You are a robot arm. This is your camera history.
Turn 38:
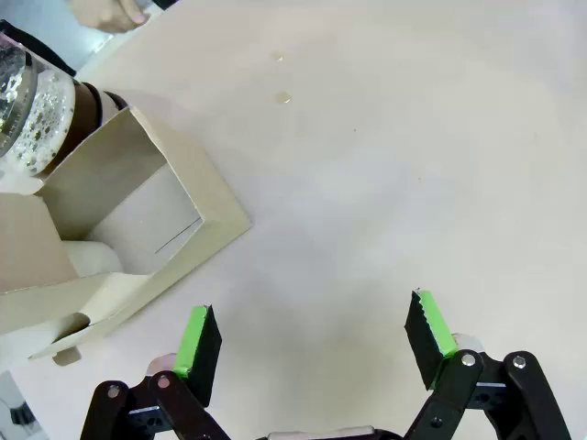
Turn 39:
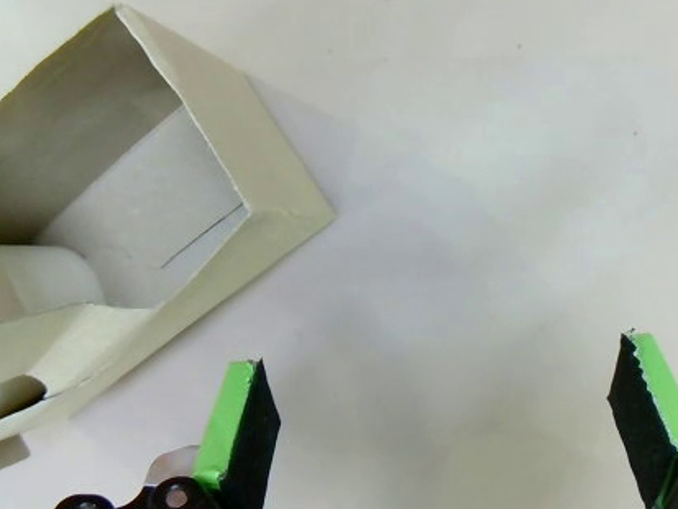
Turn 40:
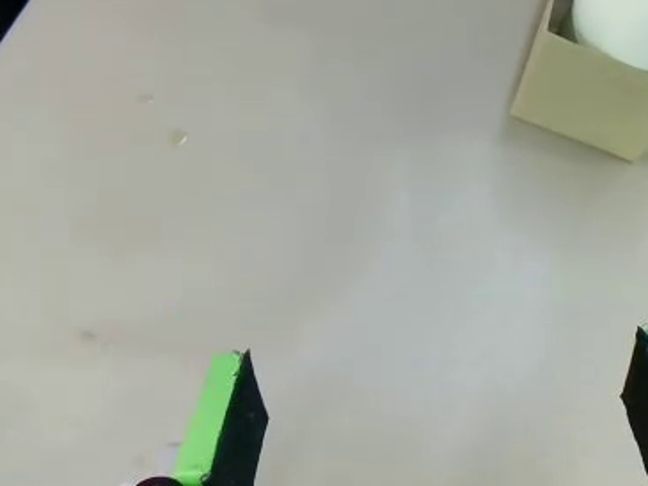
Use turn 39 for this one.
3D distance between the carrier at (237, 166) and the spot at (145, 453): 6.9 inches
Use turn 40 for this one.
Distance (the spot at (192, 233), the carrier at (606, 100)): 9.6 inches
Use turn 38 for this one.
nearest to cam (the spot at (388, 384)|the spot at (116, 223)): The spot at (388, 384)
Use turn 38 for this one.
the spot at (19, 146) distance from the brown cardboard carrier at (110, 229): 4.7 inches
